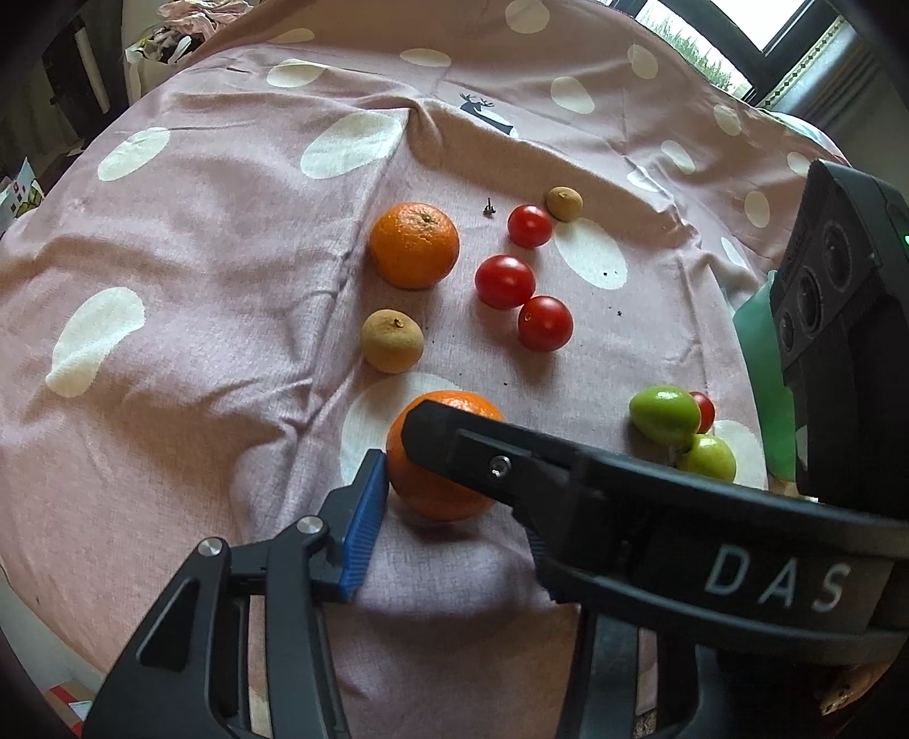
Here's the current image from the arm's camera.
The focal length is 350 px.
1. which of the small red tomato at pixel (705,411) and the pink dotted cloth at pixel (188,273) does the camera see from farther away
the small red tomato
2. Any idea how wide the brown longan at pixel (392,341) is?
2.6 centimetres
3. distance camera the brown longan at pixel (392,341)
12.9 centimetres
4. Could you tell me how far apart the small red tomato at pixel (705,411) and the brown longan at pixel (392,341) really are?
18.3 centimetres
